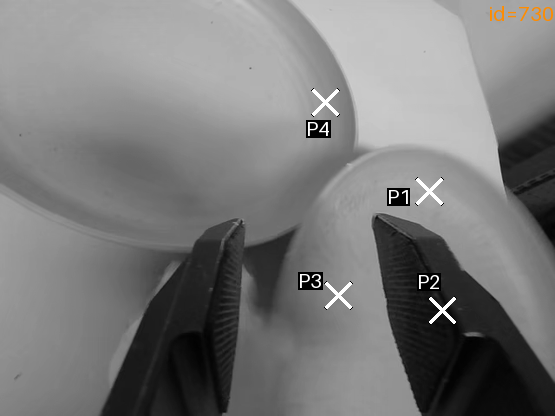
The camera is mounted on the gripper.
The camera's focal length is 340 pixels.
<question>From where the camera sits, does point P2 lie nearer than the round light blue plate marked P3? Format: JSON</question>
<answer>{"answer": true}</answer>
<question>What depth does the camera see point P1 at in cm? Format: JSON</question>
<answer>{"answer_cm": 20.7}</answer>
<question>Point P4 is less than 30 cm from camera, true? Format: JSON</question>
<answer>{"answer": true}</answer>
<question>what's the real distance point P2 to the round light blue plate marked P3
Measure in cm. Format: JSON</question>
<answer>{"answer_cm": 9.0}</answer>
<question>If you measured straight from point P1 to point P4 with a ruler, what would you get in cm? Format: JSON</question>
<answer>{"answer_cm": 8.9}</answer>
